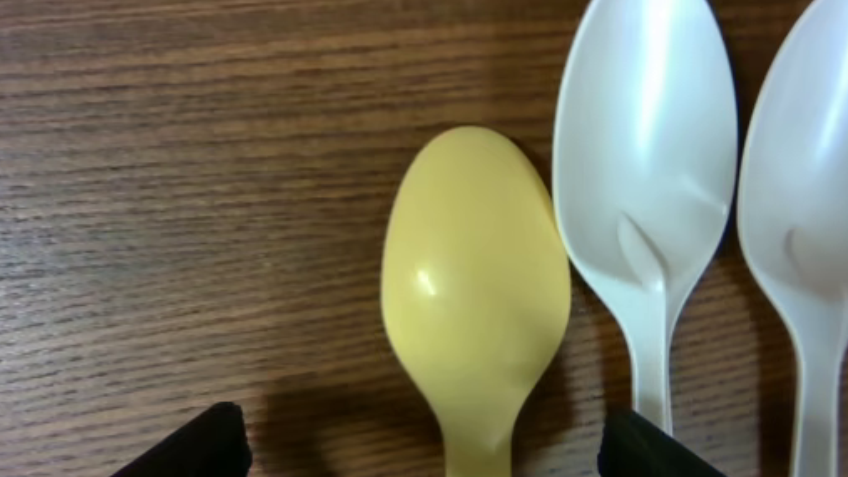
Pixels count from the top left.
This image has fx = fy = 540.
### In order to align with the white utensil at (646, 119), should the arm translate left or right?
right

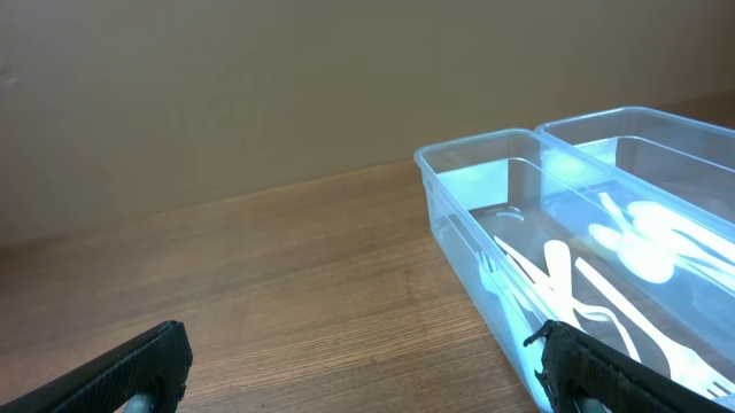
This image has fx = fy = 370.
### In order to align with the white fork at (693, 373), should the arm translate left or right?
right

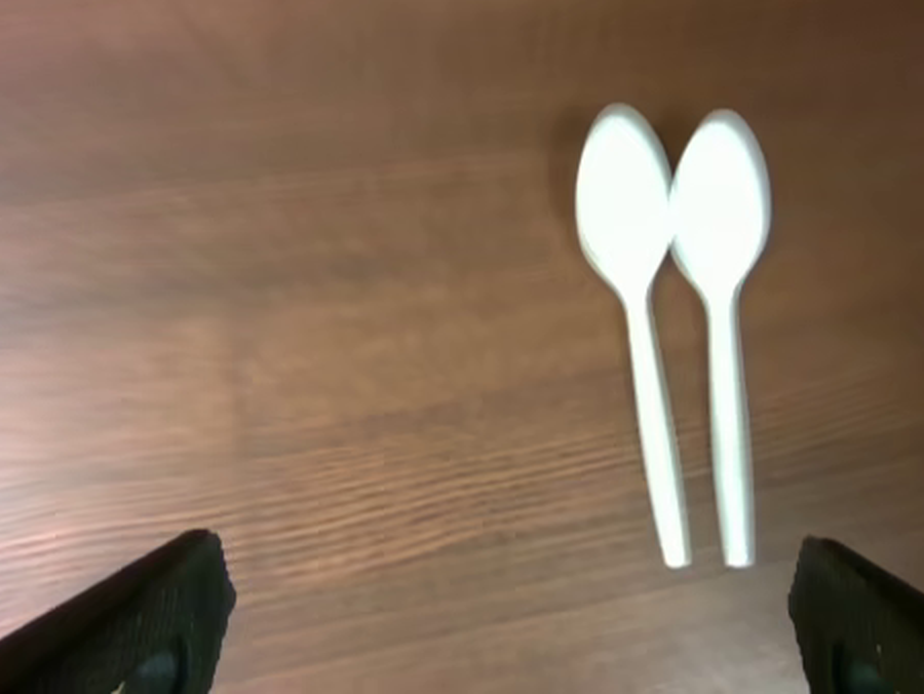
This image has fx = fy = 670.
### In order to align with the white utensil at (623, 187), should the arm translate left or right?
right

